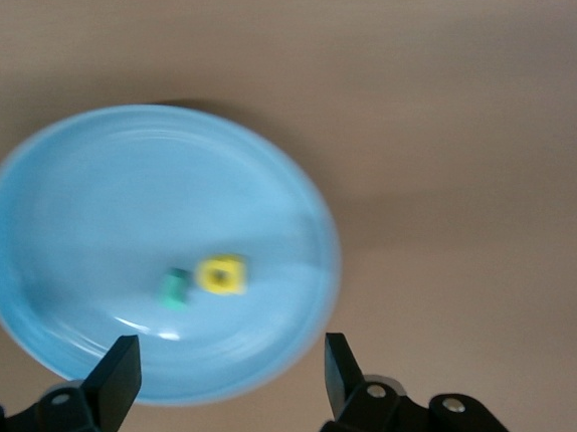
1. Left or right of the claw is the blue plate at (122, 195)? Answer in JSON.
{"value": "left"}
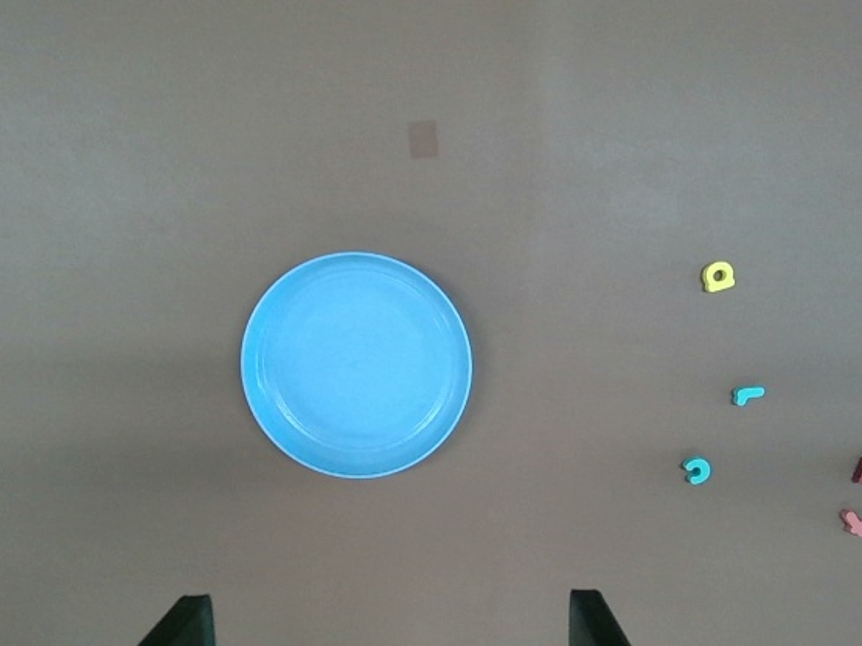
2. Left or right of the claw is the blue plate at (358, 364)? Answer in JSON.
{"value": "left"}
